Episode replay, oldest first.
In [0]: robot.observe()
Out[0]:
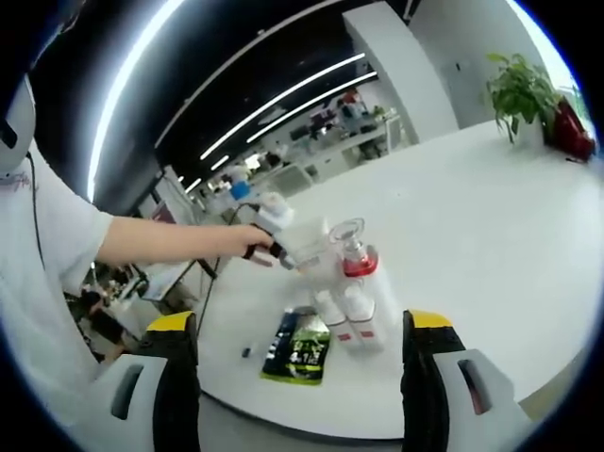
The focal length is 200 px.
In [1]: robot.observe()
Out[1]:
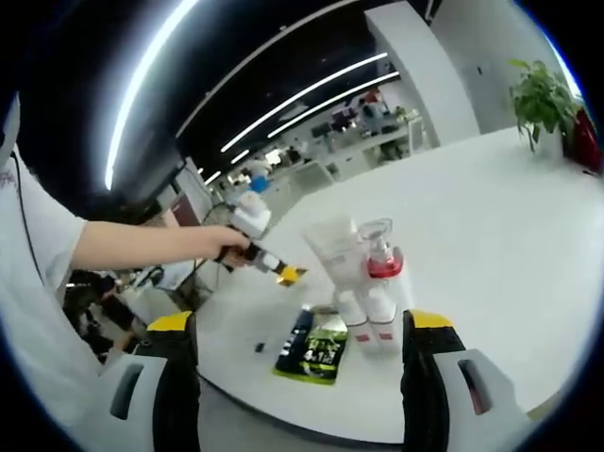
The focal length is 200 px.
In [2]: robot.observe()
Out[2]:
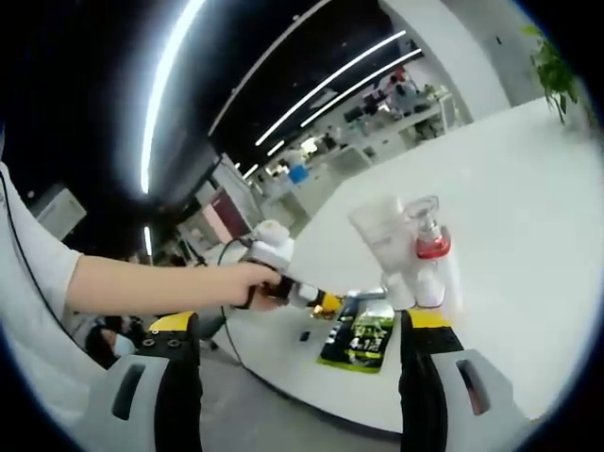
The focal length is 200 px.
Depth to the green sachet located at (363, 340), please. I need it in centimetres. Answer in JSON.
{"value_cm": 25.6}
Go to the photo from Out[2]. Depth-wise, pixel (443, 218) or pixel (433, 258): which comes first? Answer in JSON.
{"value": "pixel (433, 258)"}
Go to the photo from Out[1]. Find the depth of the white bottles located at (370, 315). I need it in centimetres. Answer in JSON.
{"value_cm": 18.4}
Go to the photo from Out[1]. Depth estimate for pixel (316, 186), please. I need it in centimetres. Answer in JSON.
{"value_cm": 218.9}
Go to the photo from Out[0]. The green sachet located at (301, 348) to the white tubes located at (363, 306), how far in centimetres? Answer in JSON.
{"value_cm": 16.4}
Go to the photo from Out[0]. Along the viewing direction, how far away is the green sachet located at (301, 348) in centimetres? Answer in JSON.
{"value_cm": 28.0}
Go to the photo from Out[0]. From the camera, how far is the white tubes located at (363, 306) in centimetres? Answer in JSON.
{"value_cm": 18.3}
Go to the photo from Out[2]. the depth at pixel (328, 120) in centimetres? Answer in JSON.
{"value_cm": 413.3}
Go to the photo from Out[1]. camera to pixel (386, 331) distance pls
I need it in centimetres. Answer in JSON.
{"value_cm": 18.3}
